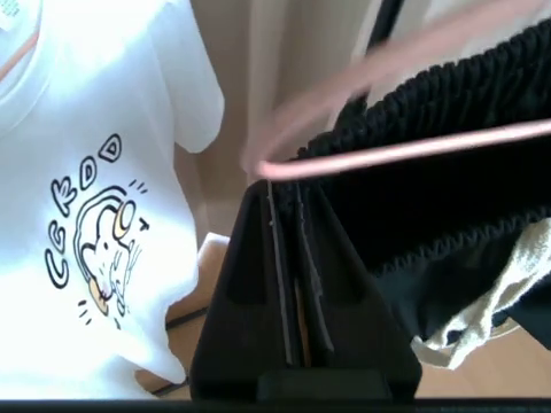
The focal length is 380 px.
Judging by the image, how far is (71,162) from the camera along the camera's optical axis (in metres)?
0.34

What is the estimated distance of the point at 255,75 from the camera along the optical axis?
671mm

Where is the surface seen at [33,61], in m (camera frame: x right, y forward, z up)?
(-0.182, 0.272, 0.110)

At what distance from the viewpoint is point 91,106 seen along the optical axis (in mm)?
344

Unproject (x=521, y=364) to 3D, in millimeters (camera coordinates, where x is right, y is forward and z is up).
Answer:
(732, 1155, -471)

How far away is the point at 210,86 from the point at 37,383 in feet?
1.30

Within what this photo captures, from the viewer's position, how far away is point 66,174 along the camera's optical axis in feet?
1.11

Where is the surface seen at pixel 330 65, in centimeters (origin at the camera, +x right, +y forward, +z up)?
(11.2, 78.4, 29.2)

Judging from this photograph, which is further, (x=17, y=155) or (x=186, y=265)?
(x=186, y=265)

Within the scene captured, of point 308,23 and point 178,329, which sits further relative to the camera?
point 178,329

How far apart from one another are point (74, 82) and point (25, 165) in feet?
0.28

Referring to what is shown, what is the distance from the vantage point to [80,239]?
38.3 centimetres

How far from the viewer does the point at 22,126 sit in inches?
11.00

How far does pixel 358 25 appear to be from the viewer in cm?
70.9

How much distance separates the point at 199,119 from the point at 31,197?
0.902ft

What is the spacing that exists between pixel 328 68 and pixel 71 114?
0.59 meters

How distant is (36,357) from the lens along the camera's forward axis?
33.5 cm

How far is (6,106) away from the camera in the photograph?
0.856 ft

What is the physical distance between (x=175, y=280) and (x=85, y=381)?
297 mm

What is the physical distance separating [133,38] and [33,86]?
4.91 inches

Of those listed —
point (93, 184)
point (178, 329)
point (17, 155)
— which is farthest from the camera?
point (178, 329)

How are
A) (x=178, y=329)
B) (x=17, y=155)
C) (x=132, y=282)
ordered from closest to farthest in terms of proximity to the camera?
(x=17, y=155) < (x=132, y=282) < (x=178, y=329)

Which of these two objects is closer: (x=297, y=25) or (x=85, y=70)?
(x=85, y=70)
